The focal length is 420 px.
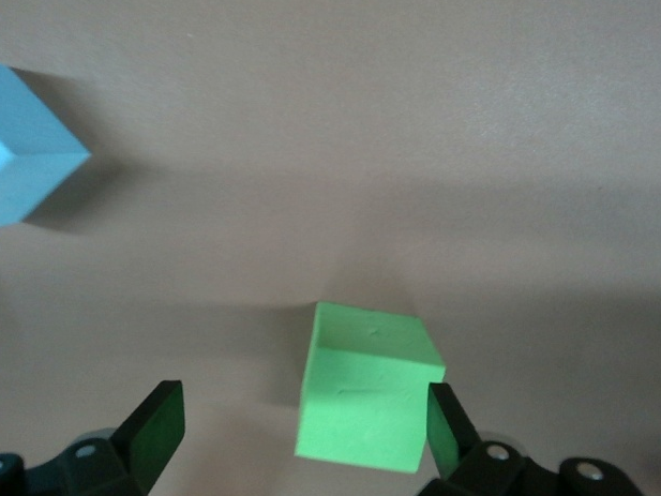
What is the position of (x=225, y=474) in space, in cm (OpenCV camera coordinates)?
(-7.0, 15.1, 27.6)

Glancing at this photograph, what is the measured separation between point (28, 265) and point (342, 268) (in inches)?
7.27

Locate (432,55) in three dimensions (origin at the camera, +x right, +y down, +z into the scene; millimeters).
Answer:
(53, -100, 213)

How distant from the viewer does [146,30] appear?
8.35 inches

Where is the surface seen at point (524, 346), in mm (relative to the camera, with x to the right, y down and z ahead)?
(118, 60, 251)

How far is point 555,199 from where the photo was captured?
230 mm

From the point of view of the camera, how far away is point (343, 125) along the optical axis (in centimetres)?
22.2

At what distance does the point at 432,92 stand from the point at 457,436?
170 mm

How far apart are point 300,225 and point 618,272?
0.613ft

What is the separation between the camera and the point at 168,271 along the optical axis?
243 millimetres

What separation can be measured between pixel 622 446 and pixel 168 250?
0.312 meters

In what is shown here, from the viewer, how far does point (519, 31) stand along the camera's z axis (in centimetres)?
21.0

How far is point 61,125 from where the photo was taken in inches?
8.21

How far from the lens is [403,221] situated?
0.234 m

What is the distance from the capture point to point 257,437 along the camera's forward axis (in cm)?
26.9

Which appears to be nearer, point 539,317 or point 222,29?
point 222,29

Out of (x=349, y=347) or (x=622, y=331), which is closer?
(x=349, y=347)

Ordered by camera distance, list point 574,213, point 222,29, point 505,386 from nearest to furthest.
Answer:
point 222,29, point 574,213, point 505,386

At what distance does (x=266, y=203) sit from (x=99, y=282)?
112 millimetres

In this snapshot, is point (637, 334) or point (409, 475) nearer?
point (637, 334)

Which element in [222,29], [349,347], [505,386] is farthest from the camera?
[505,386]

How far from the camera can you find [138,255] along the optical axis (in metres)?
0.240

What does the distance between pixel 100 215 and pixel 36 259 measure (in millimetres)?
49
